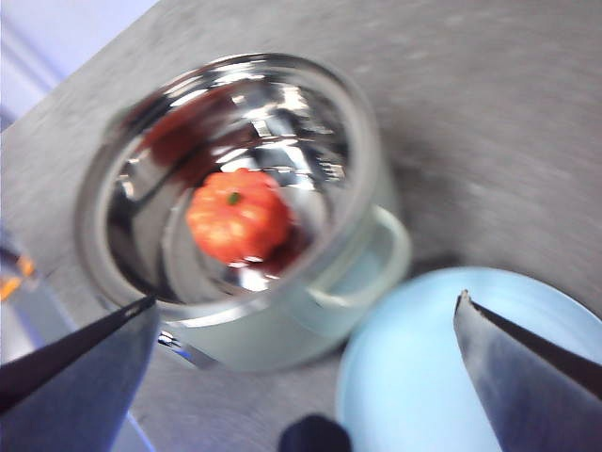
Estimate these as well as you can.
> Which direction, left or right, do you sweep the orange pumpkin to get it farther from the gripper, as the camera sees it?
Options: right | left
left
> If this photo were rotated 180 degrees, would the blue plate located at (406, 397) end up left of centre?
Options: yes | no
yes
